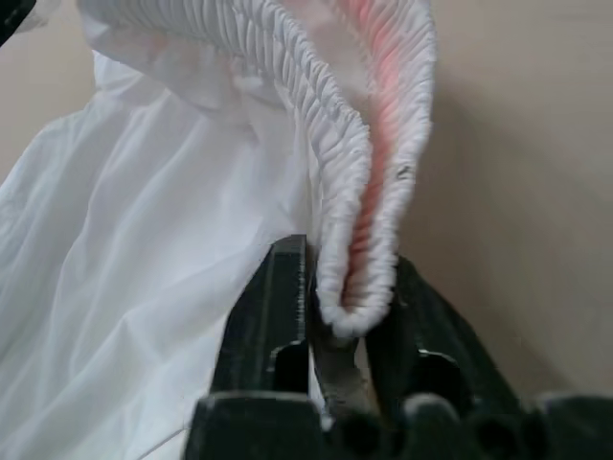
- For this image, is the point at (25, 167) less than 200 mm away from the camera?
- no
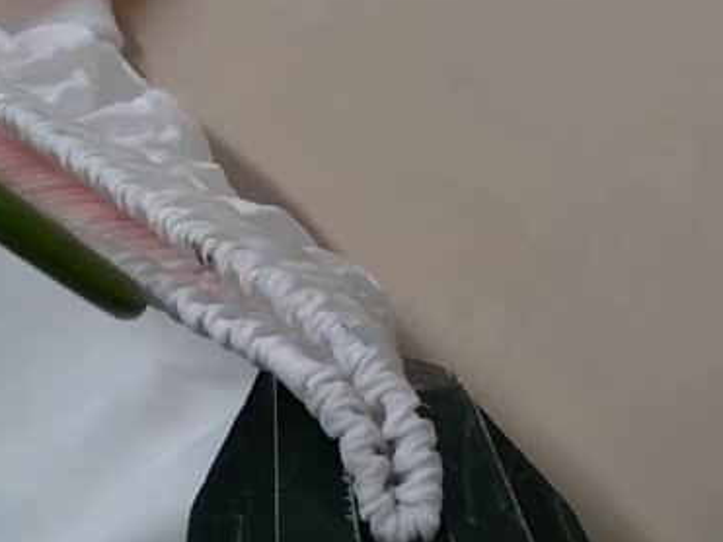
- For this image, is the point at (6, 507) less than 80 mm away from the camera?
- no
